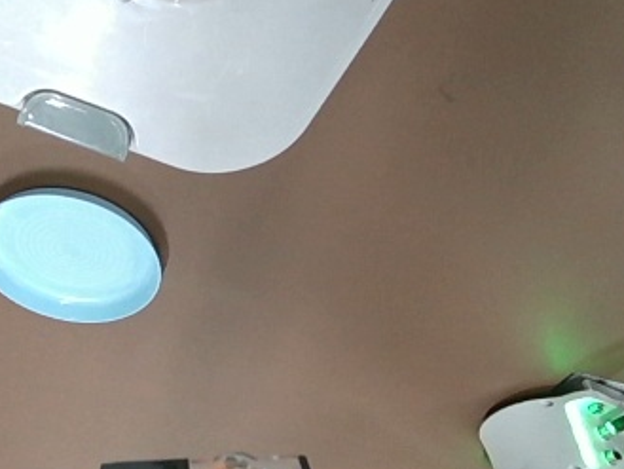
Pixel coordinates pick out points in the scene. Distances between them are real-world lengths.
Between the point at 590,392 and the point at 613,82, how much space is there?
1.357 feet

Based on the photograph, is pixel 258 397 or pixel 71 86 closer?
pixel 71 86

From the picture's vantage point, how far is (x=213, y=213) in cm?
67.7

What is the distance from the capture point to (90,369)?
86.7 centimetres

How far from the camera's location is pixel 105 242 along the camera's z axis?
0.70 m

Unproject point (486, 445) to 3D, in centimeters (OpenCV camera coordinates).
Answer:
(21.0, 25.8, 92.8)

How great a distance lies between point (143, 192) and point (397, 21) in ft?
0.88

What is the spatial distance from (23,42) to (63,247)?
365 millimetres

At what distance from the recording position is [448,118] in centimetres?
60.4

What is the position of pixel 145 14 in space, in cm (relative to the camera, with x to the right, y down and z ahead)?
(-8.4, -11.1, 36.3)

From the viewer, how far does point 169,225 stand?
688mm

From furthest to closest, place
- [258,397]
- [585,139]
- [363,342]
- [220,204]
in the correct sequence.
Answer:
[258,397] → [363,342] → [220,204] → [585,139]

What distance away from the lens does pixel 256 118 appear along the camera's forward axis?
1.348 ft

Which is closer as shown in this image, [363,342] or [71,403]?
[363,342]

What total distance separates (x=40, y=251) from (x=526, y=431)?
0.58 meters

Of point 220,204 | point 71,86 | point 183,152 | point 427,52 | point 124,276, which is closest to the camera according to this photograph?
point 71,86

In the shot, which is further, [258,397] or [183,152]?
[258,397]

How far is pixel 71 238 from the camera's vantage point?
0.69 metres

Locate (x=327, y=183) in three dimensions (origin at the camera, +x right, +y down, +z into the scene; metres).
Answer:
(0.011, -0.044, 0.652)

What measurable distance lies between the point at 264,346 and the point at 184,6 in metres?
0.53

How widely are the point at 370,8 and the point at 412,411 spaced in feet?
2.15

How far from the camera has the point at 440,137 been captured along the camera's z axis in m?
0.62

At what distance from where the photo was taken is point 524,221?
2.259 ft
